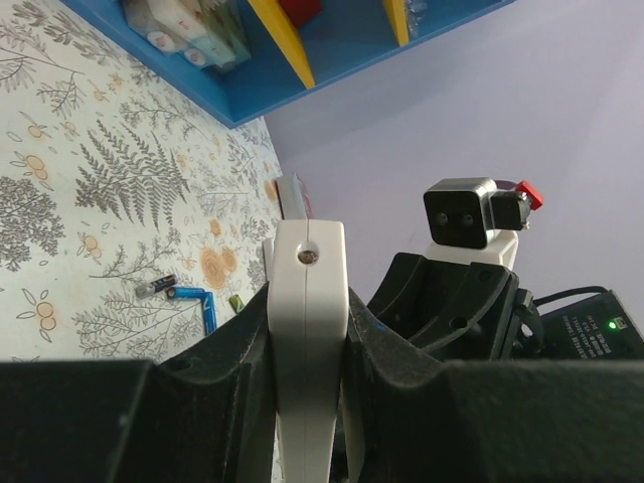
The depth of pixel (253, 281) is 0.491 m.
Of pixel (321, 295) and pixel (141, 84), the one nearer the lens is pixel (321, 295).
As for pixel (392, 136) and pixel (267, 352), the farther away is pixel (392, 136).
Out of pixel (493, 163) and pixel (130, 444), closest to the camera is pixel (130, 444).
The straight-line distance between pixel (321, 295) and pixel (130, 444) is 0.063 m.
